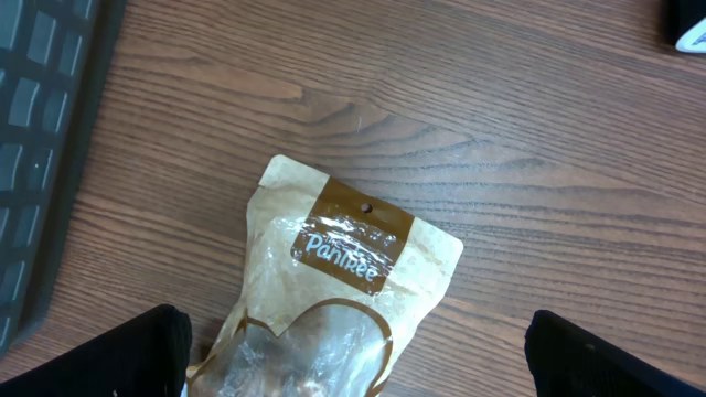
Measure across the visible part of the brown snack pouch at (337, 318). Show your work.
Actual size ≈ 12.7 cm
Endpoints: (244, 279), (404, 347)
Size in the image = sqrt((404 - 244)^2 + (347 - 279)^2) = 174 px
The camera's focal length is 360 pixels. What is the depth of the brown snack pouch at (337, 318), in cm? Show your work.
Depth = focal length * actual size / size in the image = 360 * 12.7 / 174 = 26.3 cm
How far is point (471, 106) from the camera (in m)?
0.266
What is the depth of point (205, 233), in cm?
26.9
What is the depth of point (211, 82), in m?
0.267
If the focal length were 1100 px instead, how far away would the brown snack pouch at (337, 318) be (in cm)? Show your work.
Depth = focal length * actual size / size in the image = 1100 * 12.7 / 174 = 80.3 cm
